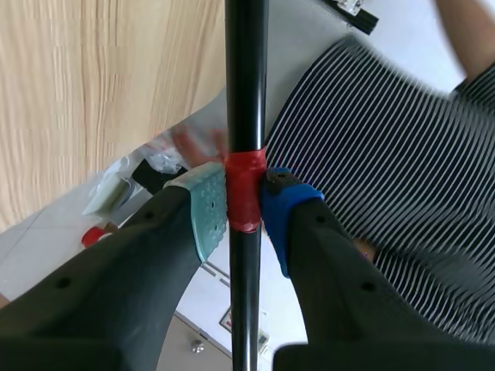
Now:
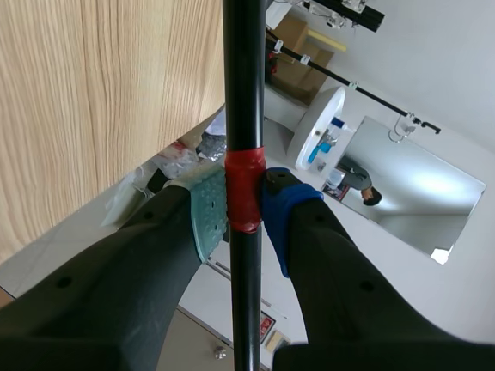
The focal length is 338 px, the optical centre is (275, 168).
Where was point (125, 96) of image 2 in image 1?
[119, 83]
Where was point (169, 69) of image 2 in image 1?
[164, 58]
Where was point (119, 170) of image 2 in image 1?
[109, 155]
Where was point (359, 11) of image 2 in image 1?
[354, 13]
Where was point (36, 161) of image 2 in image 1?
[26, 142]
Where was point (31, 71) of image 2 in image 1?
[27, 51]
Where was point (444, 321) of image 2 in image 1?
hidden
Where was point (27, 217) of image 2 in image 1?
[13, 198]
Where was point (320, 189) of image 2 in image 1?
hidden
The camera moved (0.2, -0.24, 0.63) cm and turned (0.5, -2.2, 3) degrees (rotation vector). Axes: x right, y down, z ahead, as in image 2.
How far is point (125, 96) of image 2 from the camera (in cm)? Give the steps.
In image 1: (119, 83)
Lens distortion: small
With the camera's turn undone = (119, 83) rotated by (-0.5, 2.2, -3) degrees = (131, 95)
Disparity in x = 131 − 125 = 6 px, too small to triangulate
Estimated depth ≈ 28.3 cm
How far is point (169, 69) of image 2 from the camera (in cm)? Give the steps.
In image 1: (164, 58)
Lens distortion: small
With the camera's turn undone = (164, 58) rotated by (-0.5, 2.2, -3) degrees = (173, 68)
Disparity in x = 173 − 169 = 4 px, too small to triangulate
Estimated depth ≈ 31.5 cm
